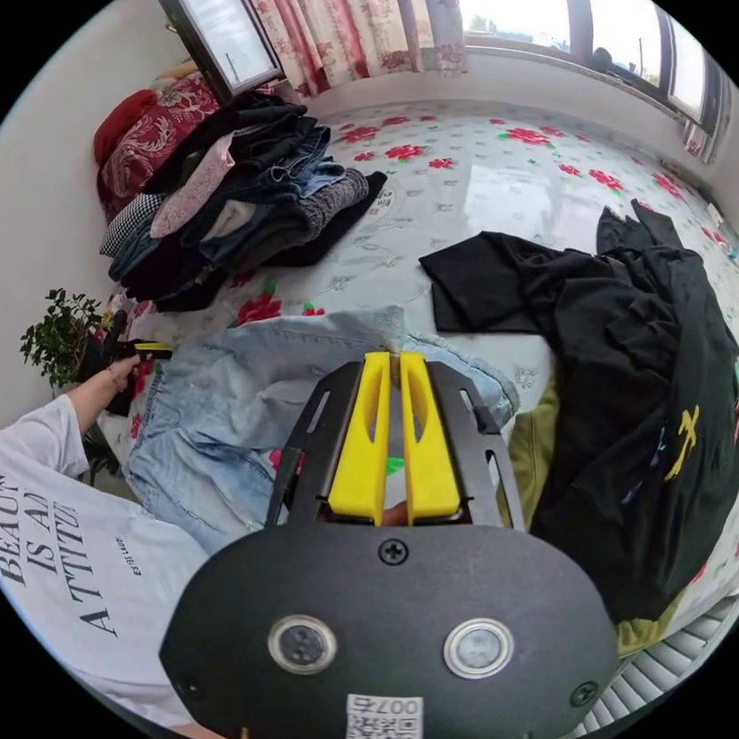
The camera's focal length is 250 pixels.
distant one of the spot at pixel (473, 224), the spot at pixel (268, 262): spot at pixel (268, 262)
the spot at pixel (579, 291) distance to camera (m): 0.31
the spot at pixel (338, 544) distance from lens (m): 0.05
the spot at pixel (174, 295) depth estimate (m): 0.63
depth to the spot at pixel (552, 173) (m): 0.47
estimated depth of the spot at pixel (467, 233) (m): 0.46
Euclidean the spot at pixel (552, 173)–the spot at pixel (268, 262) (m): 0.87
